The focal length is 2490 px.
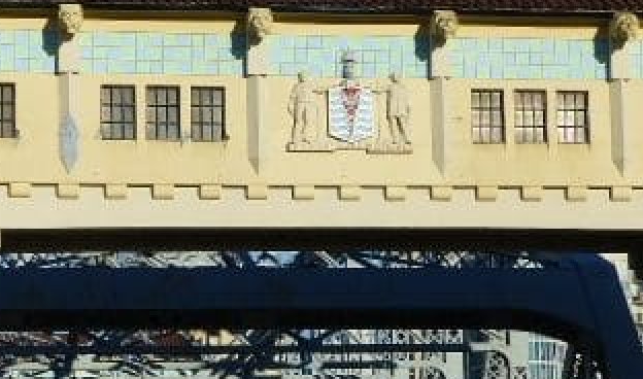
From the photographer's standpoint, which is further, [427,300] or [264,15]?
[427,300]

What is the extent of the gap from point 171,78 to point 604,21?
8.42 m

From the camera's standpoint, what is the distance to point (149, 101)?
152ft

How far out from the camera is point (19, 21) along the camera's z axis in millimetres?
45712

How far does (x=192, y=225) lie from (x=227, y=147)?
158 centimetres

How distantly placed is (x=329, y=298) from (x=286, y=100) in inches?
571

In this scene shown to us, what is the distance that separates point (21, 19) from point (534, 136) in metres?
9.98

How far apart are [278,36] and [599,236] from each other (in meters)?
7.49

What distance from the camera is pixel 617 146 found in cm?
4757

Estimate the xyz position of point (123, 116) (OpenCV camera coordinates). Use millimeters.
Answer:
(-3687, -1350, 46325)

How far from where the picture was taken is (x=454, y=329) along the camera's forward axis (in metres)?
65.6

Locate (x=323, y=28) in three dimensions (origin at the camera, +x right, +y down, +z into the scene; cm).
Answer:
(3, -305, 4707)

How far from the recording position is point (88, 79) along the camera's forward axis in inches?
1810

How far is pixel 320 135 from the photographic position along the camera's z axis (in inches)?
1839

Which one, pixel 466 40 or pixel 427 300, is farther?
pixel 427 300

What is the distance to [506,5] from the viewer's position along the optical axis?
156ft

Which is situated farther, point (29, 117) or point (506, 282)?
point (506, 282)

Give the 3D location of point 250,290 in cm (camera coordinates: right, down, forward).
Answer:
(-169, 243, 5967)

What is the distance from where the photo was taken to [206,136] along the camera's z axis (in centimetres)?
4649

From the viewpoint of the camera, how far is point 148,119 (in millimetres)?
46389

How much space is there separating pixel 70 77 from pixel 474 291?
1781cm
